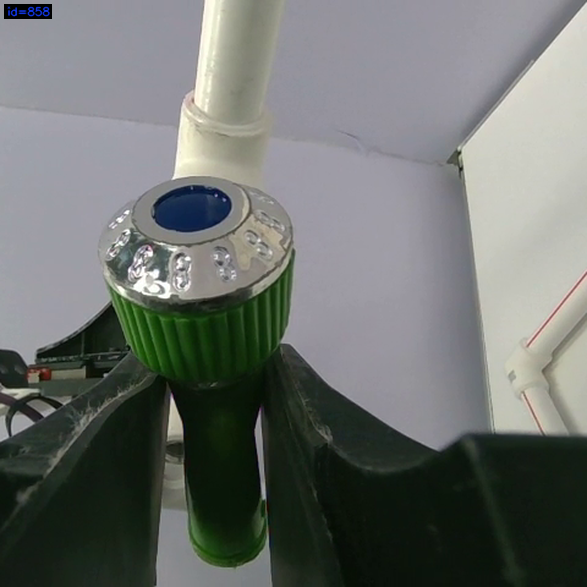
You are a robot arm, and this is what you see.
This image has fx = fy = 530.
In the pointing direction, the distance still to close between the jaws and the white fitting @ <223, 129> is 77 mm.
